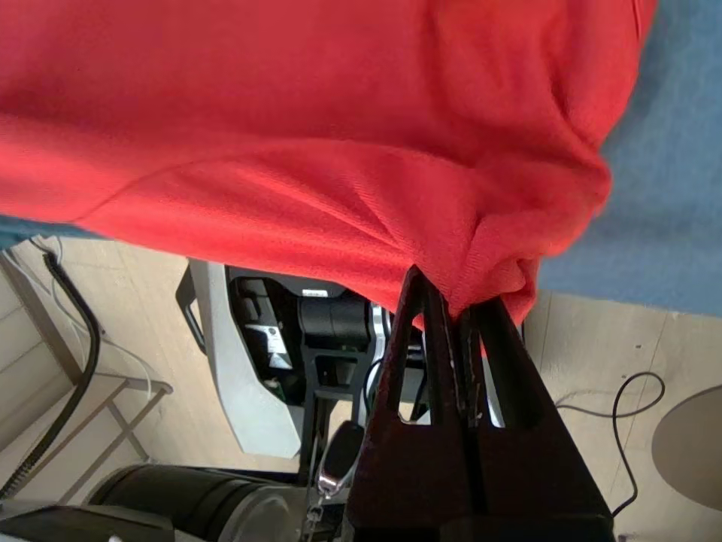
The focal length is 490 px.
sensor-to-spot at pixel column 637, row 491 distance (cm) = 103.8
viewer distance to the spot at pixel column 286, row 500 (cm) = 49.0
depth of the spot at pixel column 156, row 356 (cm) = 141.2
